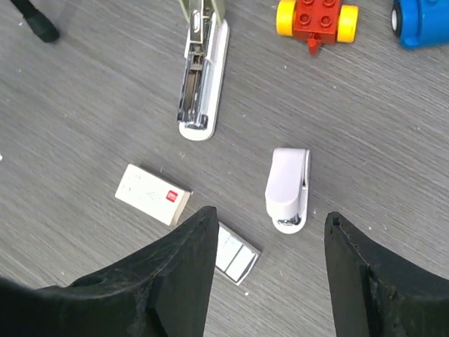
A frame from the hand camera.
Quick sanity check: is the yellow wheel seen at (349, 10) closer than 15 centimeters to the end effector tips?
no
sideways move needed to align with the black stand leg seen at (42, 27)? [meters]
left: 0.207 meters
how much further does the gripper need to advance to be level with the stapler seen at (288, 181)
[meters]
about 0.073 meters
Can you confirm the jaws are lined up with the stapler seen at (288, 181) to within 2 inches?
no
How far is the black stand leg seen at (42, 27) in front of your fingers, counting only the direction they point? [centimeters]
about 22.1 centimeters
